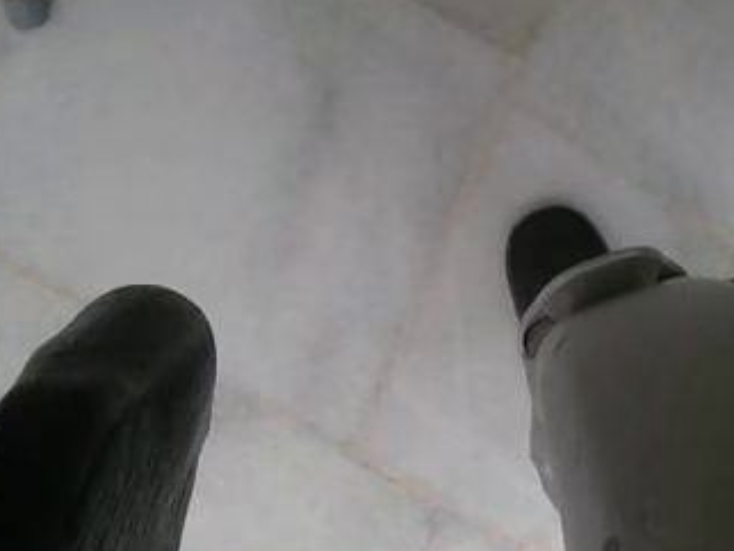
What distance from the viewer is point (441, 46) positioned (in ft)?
1.898

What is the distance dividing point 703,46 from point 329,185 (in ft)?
0.819

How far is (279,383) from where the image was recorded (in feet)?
2.028

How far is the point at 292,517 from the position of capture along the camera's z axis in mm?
627

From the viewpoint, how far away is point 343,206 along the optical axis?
1.964 ft

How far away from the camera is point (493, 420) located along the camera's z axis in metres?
0.597

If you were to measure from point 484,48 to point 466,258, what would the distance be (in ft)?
0.434

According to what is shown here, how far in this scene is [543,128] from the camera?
0.574 meters

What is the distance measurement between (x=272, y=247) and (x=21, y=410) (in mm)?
535

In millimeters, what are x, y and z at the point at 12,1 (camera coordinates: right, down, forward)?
(-218, -170, 592)

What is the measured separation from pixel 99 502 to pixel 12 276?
60.6 centimetres

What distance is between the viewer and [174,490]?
0.298 ft

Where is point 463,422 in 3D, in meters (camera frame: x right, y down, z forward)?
(0.064, 0.096, 0.600)

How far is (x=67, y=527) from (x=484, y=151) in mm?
530

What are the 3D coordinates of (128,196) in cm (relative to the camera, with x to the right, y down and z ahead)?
(-15.4, -5.1, 61.9)

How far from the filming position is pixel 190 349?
9.7 centimetres

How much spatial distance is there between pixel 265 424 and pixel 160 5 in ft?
0.920

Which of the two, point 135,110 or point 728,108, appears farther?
point 135,110

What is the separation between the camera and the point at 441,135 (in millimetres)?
584

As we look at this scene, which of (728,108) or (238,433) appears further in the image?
(238,433)
